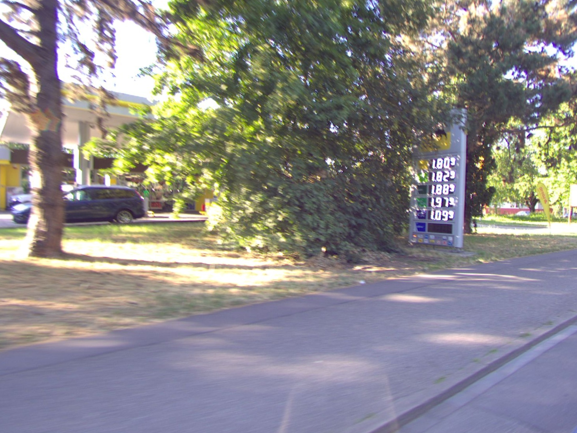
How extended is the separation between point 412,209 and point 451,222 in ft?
4.62

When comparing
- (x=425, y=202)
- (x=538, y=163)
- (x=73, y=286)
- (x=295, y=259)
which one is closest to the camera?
(x=73, y=286)

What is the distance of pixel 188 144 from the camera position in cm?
876

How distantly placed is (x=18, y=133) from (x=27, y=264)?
21406mm

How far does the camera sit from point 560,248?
1318cm

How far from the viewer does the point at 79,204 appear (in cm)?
1408

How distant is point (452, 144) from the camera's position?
11659 millimetres

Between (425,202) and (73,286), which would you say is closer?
(73,286)

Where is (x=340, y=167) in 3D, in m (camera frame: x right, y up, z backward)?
(1.38, 1.25, -10.18)

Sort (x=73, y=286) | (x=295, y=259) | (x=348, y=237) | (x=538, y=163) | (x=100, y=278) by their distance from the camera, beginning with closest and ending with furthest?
(x=73, y=286) < (x=100, y=278) < (x=295, y=259) < (x=348, y=237) < (x=538, y=163)

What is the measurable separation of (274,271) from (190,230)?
6368 millimetres

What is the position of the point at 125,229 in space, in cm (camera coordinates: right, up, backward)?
(-522, -40, -1254)

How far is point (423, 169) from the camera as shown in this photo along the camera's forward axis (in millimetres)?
12440

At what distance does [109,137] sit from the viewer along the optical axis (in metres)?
9.18

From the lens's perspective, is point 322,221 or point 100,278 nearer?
point 100,278

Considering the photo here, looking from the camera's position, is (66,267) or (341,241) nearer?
(66,267)

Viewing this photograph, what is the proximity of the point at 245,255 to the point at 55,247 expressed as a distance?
4092mm

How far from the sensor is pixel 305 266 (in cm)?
843

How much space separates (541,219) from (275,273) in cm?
3509

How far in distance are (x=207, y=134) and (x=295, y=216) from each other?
2702 mm

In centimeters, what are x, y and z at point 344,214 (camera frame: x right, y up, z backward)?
(141, 5, -974)

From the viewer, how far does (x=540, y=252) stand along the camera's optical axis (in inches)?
466

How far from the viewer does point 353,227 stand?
10.3 meters
